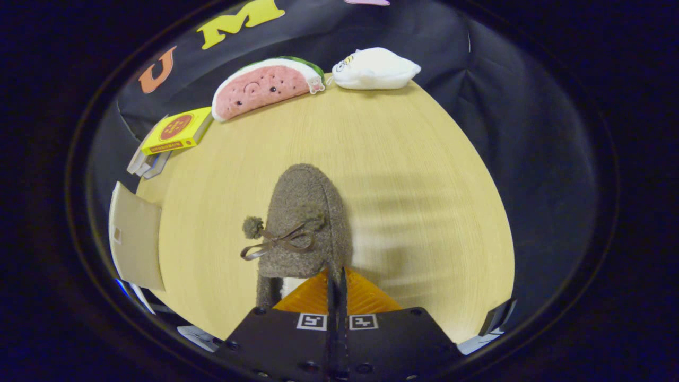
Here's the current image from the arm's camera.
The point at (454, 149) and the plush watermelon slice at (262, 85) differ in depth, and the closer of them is the point at (454, 149).
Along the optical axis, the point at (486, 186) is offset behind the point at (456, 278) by 52 millimeters.
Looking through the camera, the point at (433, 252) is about 177 millimeters away.
